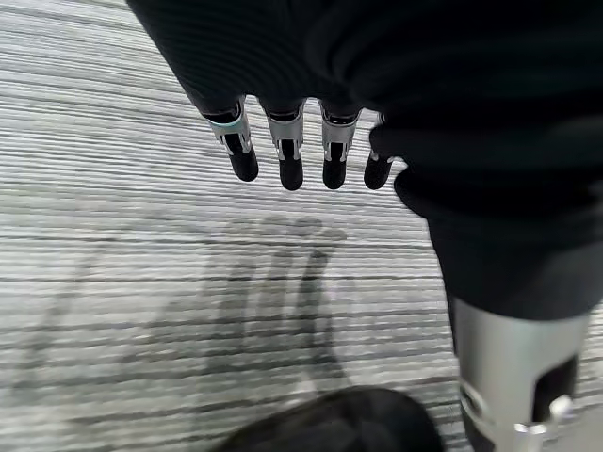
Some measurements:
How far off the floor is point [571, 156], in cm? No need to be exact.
It's 14cm up.
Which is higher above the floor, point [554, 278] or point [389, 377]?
It's point [554, 278].
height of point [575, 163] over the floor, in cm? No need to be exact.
Its height is 14cm.
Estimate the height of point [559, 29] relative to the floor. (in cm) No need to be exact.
Its height is 15cm.
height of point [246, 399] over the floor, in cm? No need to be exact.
Its height is 0cm.
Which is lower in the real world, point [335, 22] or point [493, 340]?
Point [493, 340] is lower.
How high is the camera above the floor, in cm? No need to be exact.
The camera is at 16cm.
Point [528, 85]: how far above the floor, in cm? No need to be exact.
It's 15cm up.
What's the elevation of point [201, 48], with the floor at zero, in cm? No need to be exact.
It's 12cm up.
